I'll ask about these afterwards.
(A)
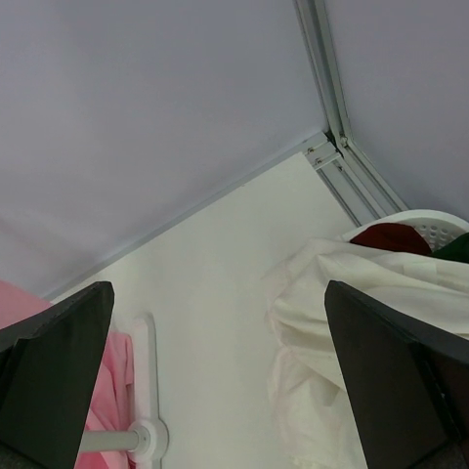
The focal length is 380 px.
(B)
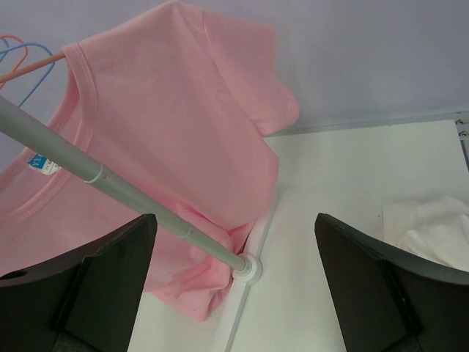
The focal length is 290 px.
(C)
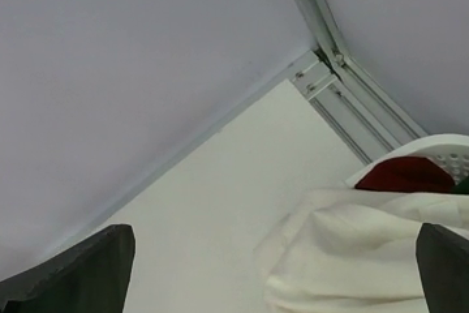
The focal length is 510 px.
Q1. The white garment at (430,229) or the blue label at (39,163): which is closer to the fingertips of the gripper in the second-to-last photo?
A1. The blue label.

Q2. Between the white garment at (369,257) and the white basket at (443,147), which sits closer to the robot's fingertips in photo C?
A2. The white garment.

